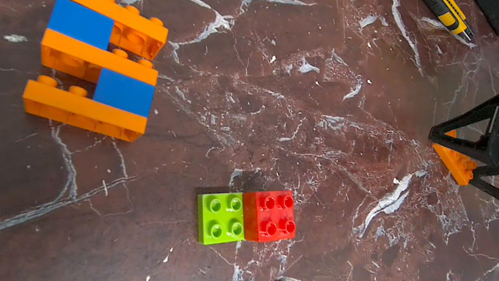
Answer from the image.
Grasp planning: width of the lime-green brick at pixel (219, 218)? 0.033 m.
Measure how far the loose orange brick at pixel (456, 164) and the lime-green brick at pixel (219, 218) are from each other. 0.313 m.
